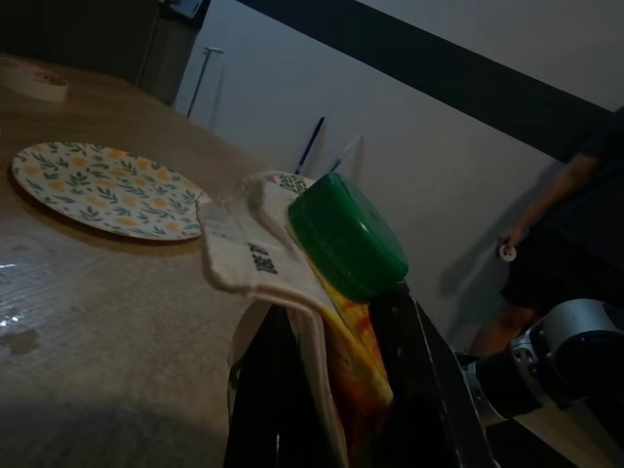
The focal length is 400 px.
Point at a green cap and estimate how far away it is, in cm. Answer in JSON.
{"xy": [343, 234], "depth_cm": 7.3}
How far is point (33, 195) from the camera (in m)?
0.30
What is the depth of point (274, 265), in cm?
6.3
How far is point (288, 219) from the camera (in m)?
0.08
